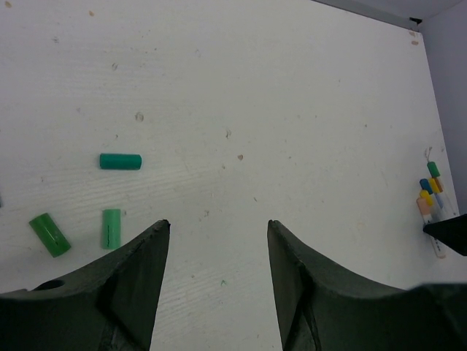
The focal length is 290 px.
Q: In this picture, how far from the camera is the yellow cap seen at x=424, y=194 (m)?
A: roughly 0.511 m
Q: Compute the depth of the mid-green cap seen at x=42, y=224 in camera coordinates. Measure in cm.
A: roughly 19.2 cm
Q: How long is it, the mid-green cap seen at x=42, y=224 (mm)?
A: roughly 30 mm
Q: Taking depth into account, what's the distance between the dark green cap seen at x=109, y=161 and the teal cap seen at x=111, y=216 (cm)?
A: roughly 4.2 cm
